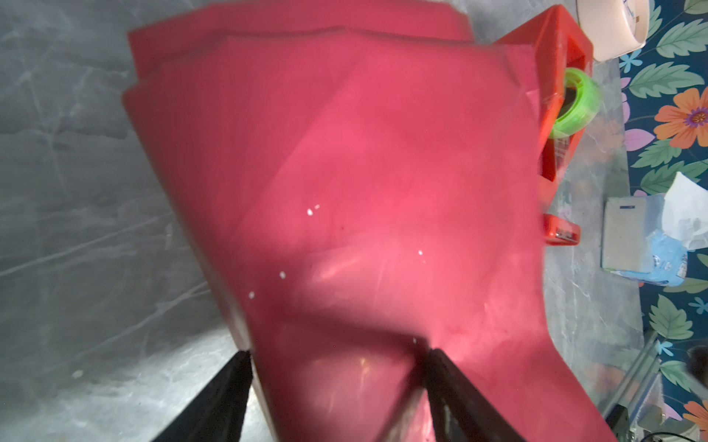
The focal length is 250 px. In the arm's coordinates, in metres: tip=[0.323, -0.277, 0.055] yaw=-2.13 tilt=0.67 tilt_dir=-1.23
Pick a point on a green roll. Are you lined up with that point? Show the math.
Green roll: pixel (583, 94)
Going straight down, the gripper lands at: (340, 365)
Offset right in the image ≈ 0.169 m
Offset up in the image ≈ 0.130 m
Image right, in the arm's axes = (cos(yaw), sin(yaw)) = (cos(-2.13), sin(-2.13)) = (-0.531, -0.848)
Image up, in the arm's axes = (-sin(yaw), cos(yaw)) = (0.848, -0.531)
Move = offset right × image right + offset up × image up = 0.169 × (-0.531, -0.848) + 0.130 × (0.848, -0.531) = (0.021, -0.212) m
Target = tip + move = (0.323, -0.277) + (0.021, -0.212) = (0.344, -0.489) m
Distance to move = √(0.021² + (-0.212)²) = 0.213 m
Lined up (within 0.02 m)? 0.213 ≥ 0.02, so no
